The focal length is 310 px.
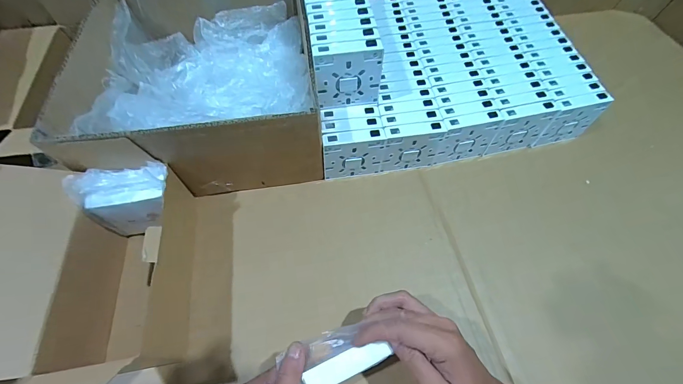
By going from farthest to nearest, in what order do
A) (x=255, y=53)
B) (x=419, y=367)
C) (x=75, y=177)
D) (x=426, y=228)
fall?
(x=255, y=53) → (x=426, y=228) → (x=75, y=177) → (x=419, y=367)

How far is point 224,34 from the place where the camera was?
0.542 m

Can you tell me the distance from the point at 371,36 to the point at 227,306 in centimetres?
37.9

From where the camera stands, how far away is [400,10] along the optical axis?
0.544 meters

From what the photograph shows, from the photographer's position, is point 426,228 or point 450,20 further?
point 450,20

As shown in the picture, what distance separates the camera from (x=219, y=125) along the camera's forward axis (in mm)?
338

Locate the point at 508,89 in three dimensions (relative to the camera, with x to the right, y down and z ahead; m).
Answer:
(0.248, -0.153, 0.458)

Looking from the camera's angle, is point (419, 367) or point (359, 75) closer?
point (419, 367)

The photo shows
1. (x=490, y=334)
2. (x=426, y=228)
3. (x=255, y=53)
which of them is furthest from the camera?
(x=255, y=53)

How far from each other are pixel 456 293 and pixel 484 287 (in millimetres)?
39

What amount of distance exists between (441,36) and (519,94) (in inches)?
6.46

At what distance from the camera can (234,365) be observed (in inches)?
13.98

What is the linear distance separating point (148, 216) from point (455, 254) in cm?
40.7

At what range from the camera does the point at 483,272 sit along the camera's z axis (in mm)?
420

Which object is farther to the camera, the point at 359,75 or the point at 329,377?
the point at 359,75

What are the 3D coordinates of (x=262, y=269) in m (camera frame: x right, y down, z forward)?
(-0.111, 0.109, 0.432)

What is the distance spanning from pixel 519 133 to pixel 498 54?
13.5cm

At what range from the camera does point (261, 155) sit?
41.3cm

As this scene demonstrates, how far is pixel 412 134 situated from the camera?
0.421 metres

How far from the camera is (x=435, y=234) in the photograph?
44.3cm

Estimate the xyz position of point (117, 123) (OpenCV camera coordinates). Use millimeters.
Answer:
(-291, -89, 400)

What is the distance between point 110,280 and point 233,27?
1.452 feet

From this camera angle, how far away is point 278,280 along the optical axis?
43.5 cm
